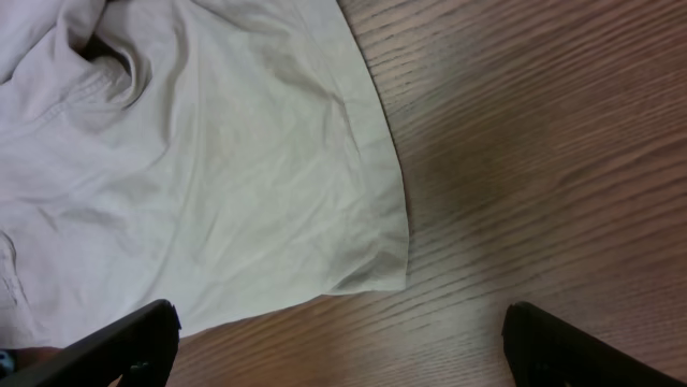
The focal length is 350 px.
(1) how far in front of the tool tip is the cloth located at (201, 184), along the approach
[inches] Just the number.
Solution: 8.4
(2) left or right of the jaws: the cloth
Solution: left
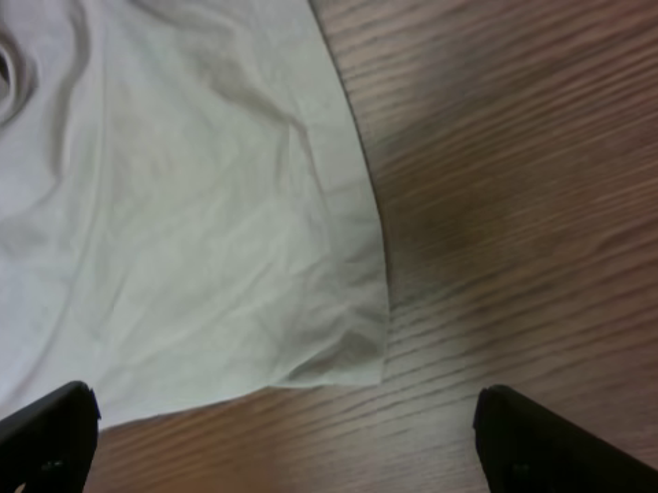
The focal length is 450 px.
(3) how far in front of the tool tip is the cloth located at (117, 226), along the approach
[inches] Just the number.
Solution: 7.6
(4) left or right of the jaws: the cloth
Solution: left
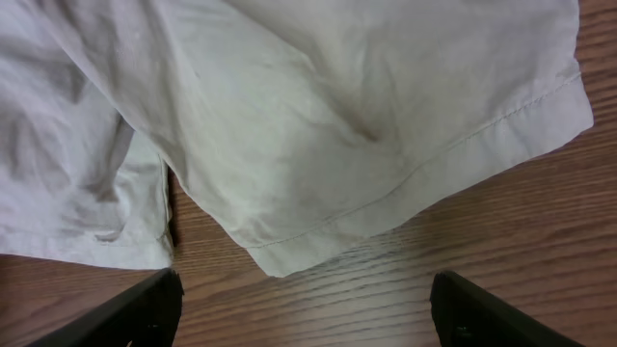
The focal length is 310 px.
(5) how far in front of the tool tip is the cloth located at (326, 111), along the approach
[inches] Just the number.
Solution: 5.1
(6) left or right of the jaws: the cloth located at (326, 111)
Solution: right
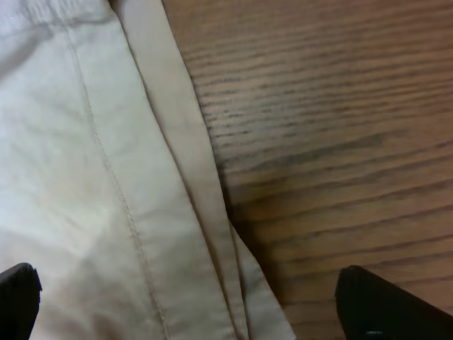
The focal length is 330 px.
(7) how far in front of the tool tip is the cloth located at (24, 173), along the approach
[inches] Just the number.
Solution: 3.6
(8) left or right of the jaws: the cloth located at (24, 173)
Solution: left
